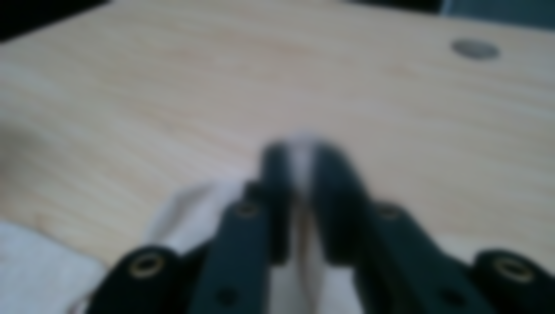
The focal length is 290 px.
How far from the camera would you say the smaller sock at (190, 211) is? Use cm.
18.3 cm
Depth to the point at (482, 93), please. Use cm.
25.9 cm
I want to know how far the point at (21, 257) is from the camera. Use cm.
16.4 cm
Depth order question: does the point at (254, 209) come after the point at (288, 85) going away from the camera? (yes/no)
no
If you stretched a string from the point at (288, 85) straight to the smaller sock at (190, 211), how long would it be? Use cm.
15.8 cm
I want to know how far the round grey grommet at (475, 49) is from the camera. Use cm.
31.9 cm
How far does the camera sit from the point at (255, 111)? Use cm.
25.2 cm
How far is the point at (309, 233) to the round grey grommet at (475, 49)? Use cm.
34.2 cm
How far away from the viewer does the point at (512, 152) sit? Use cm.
20.6 cm
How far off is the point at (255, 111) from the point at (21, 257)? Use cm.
18.5 cm
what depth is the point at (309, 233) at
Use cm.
9.7 cm
